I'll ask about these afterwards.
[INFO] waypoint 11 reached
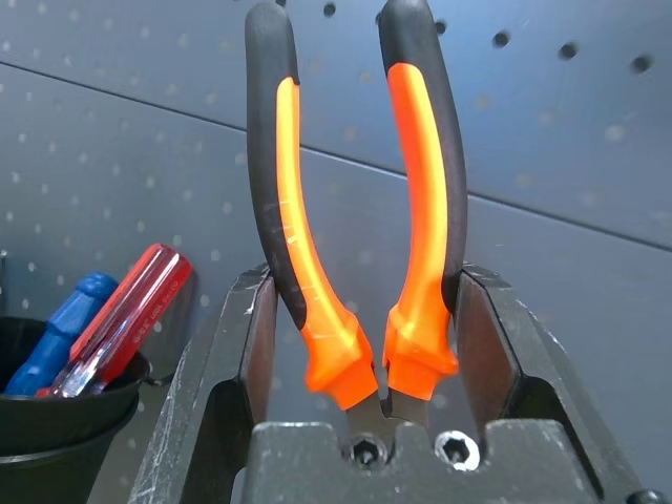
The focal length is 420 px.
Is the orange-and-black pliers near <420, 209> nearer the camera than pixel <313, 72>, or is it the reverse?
the orange-and-black pliers near <420, 209>
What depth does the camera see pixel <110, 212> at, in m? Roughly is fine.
0.23m
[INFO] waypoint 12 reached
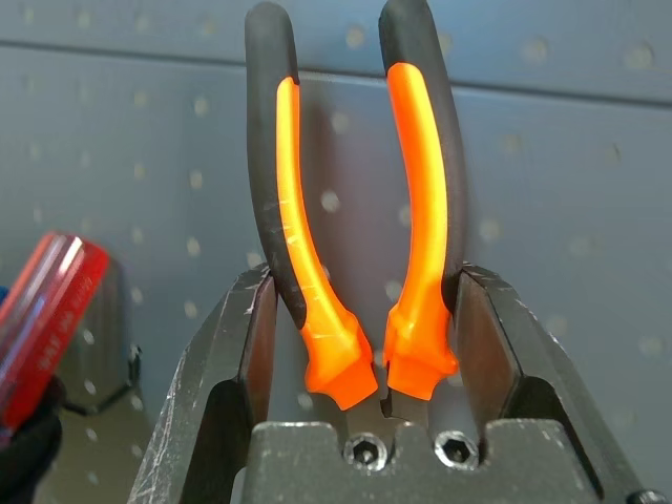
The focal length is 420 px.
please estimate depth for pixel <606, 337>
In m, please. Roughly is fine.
0.11m
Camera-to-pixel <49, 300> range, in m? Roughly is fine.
0.14m
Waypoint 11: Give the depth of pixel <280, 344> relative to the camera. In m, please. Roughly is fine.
0.20m
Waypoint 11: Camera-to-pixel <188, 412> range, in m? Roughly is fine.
0.08m
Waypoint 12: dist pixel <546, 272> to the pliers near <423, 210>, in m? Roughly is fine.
0.04m
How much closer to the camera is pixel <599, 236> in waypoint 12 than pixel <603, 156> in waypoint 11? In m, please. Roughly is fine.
0.04m
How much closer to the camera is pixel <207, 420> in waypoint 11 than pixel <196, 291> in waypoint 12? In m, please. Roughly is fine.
0.07m
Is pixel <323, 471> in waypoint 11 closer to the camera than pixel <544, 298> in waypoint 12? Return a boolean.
true
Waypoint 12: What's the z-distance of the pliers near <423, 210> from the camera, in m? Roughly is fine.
0.12m
